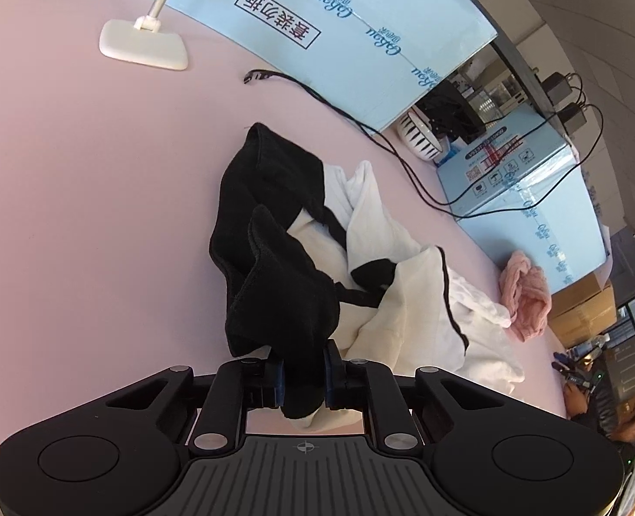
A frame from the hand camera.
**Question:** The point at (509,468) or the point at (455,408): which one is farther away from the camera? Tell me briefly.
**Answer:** The more distant is the point at (455,408).

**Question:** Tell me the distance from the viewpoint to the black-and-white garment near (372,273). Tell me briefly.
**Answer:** The depth is 25.6 centimetres.

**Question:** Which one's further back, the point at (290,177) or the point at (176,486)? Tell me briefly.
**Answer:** The point at (290,177) is more distant.

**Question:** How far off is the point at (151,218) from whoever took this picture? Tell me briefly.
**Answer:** The camera is 17.3 centimetres from the point at (151,218).

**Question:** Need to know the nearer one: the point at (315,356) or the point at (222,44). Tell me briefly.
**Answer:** The closer one is the point at (315,356).

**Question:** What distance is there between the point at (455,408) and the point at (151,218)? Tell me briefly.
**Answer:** Around 18.0 centimetres.

